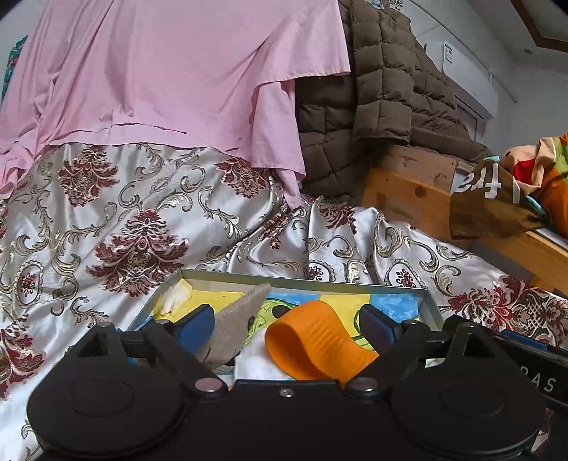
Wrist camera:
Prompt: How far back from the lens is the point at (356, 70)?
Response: 55.1 centimetres

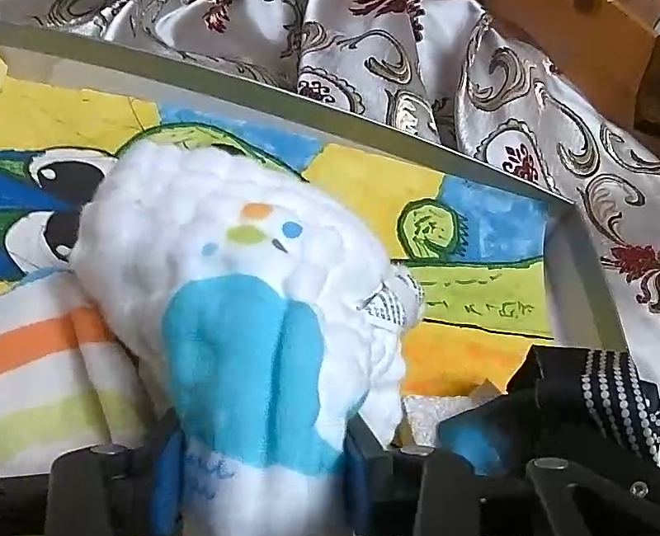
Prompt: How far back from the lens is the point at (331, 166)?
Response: 32.0 centimetres

